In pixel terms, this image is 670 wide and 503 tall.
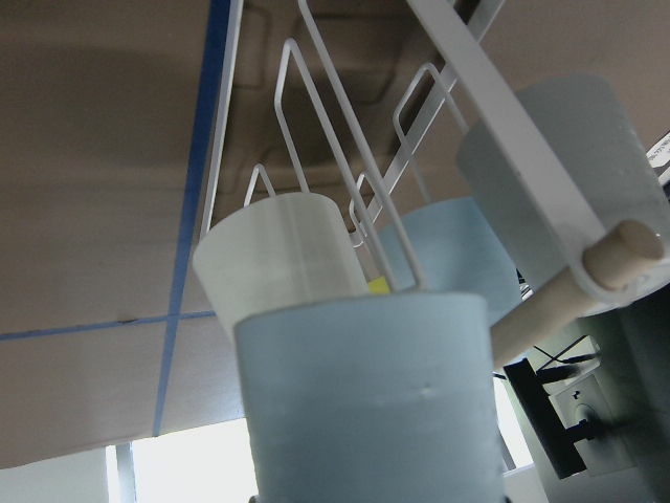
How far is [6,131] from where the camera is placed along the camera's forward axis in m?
0.235

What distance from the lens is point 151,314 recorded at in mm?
428

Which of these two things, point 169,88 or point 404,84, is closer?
point 169,88

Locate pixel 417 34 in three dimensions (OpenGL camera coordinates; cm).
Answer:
(4.3, 11.3, -25.4)

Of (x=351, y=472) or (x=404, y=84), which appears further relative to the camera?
(x=404, y=84)

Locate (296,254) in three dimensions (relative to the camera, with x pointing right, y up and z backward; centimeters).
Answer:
(-1.6, -0.2, -19.6)

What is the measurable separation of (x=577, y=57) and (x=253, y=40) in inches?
8.30

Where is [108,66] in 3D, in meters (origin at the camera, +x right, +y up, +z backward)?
(-0.105, 0.084, -0.223)

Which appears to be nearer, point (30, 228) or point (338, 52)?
point (338, 52)

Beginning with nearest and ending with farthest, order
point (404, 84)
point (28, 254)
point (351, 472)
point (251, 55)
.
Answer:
point (351, 472) < point (251, 55) < point (404, 84) < point (28, 254)

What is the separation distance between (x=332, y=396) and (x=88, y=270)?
0.316 meters

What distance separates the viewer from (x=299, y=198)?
8.24 inches

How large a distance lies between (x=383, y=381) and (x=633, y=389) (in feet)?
2.090

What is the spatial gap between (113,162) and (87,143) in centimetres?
1.9

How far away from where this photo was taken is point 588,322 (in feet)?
2.149

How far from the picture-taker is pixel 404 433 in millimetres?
85

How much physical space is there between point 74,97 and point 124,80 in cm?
2.5

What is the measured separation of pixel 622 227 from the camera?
0.123m

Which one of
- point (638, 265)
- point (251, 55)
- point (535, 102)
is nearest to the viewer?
point (638, 265)

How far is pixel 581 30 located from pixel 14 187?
0.340m

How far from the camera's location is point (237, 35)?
21.9cm

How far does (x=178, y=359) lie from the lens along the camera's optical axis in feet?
1.730

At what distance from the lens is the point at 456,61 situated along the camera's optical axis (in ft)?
0.561
